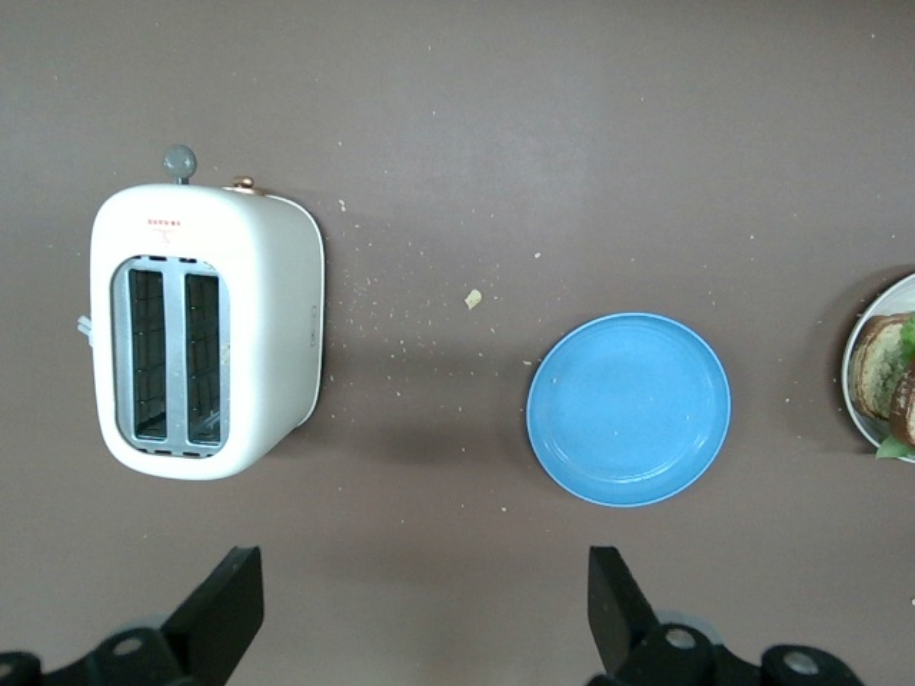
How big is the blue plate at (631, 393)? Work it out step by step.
Real size: about 19.6 cm
Opposite edges: (528, 410), (729, 410)
Size in the image = 729 - 528 = 201 px
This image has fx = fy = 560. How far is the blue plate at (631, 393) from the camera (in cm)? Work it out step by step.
Distance from the camera = focal length * real size / size in the image = 560 * 19.6 / 201 = 54.6 cm
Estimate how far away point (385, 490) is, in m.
0.590
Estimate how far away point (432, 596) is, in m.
0.612
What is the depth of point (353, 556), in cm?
60.7
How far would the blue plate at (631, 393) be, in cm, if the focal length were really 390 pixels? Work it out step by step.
Distance from the camera = focal length * real size / size in the image = 390 * 19.6 / 201 = 38.0 cm
